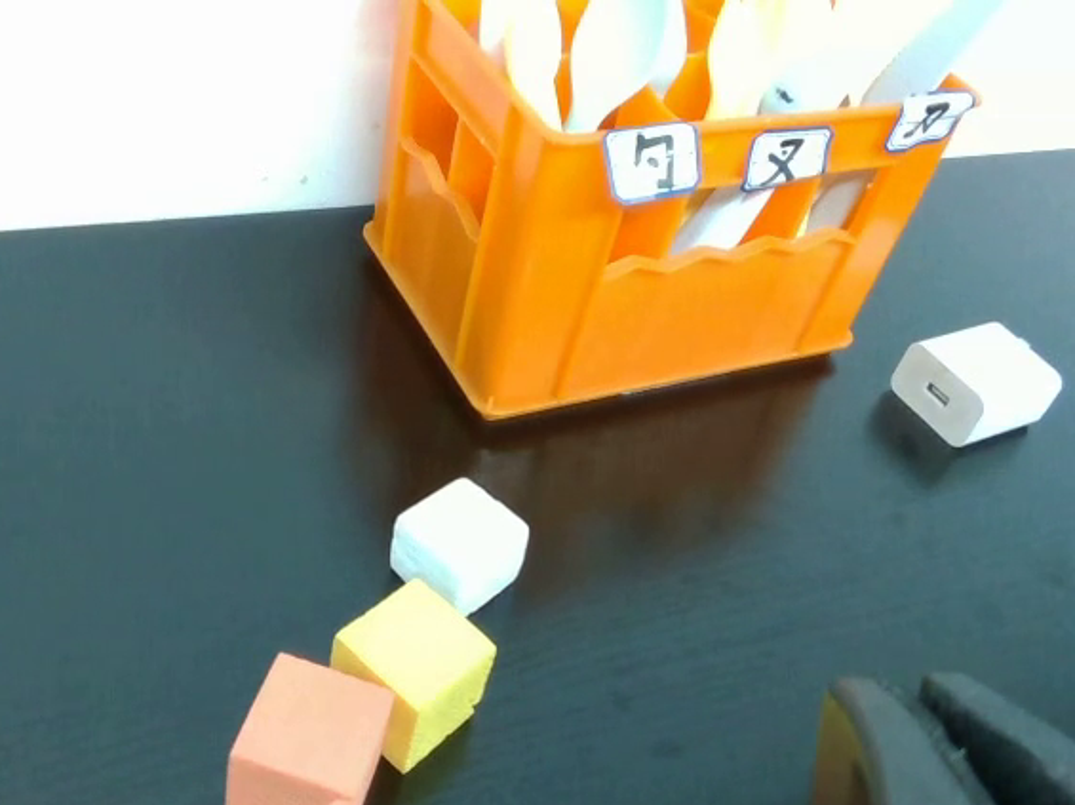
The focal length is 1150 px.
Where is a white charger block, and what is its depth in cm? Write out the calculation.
Location: (975, 381)
Edge pixels: (930, 339), (1021, 425)
Size in pixels = √((1021 − 930)² + (425 − 339)²) = 125 px
Physical size ≈ 5.7 cm
Depth = focal length × physical size / size in pixels = 1150 × 5.7 / 125 = 52.4 cm
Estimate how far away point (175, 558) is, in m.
0.409
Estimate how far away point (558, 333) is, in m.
0.462
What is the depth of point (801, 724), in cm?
40.4
